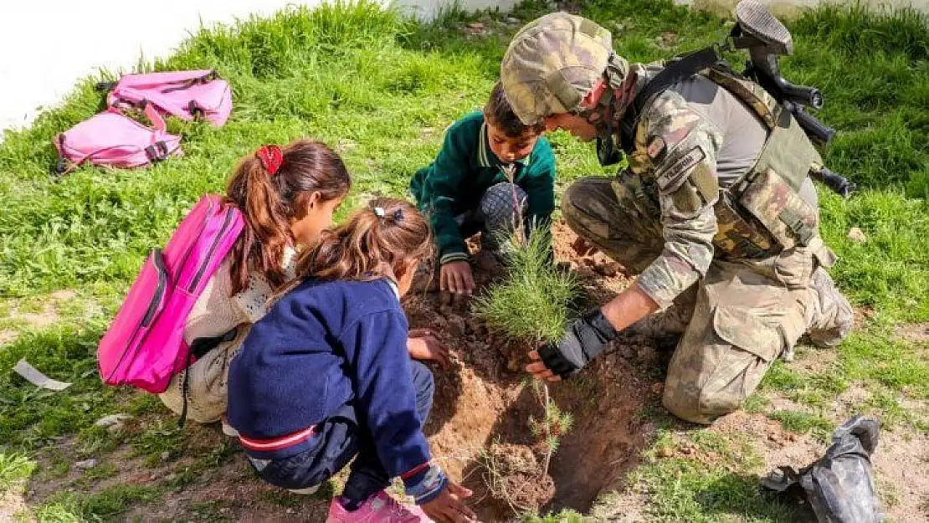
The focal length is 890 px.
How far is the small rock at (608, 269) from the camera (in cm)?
455.1
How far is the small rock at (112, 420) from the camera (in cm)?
395.1
